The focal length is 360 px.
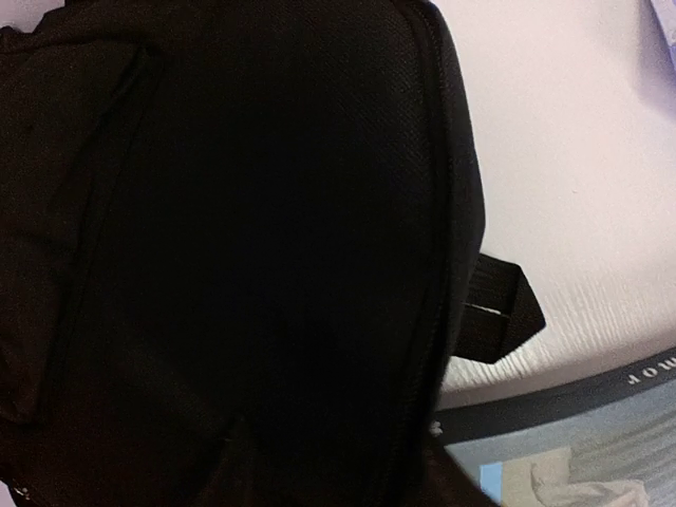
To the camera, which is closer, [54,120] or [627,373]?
[627,373]

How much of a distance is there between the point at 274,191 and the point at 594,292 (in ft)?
0.591

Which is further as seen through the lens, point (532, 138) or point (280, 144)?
point (532, 138)

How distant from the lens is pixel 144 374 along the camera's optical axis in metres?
0.164

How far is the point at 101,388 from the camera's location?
0.165 metres

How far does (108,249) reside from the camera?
0.566 feet

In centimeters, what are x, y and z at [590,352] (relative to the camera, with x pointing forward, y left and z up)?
(16.1, -14.9, -6.0)

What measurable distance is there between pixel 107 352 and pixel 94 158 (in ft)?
0.358

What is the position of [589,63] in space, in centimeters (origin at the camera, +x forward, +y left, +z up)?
(16.8, -16.8, 11.8)

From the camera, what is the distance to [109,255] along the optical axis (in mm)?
172

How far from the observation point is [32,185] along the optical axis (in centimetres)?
16.1

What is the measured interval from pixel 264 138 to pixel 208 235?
2.01 inches

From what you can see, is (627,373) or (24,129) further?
(24,129)

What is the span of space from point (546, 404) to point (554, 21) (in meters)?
0.233

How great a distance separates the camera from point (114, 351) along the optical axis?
16.9cm

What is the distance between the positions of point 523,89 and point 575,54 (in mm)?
54

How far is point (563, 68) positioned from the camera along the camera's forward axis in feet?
0.565

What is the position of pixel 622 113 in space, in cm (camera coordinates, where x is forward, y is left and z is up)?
(16.3, -18.5, 8.4)

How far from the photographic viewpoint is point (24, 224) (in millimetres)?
160

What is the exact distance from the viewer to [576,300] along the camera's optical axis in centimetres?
16.5

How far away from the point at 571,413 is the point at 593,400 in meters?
0.017
